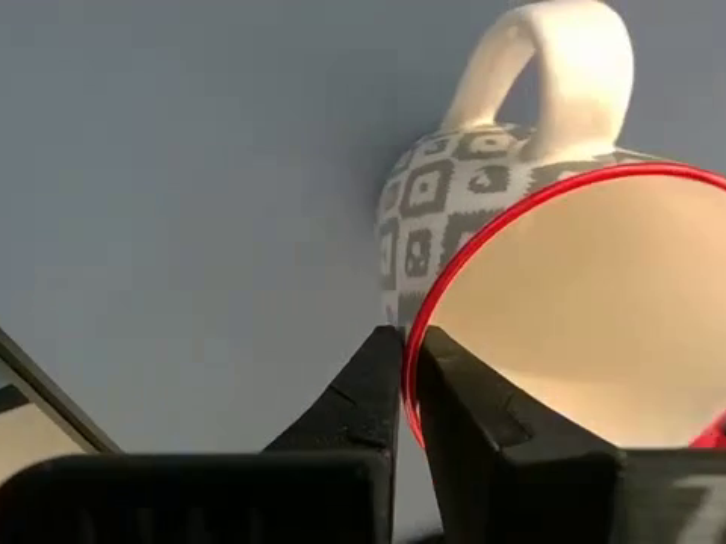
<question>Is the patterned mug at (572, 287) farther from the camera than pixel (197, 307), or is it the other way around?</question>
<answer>pixel (197, 307)</answer>
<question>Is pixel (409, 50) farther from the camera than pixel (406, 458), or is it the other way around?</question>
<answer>pixel (406, 458)</answer>
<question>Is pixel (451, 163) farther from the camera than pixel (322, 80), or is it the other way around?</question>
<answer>pixel (322, 80)</answer>
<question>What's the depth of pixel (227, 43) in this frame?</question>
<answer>around 0.169 meters</answer>
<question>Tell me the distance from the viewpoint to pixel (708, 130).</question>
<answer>around 0.177 meters</answer>
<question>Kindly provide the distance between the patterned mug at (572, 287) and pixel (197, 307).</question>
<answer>around 0.158 meters</answer>
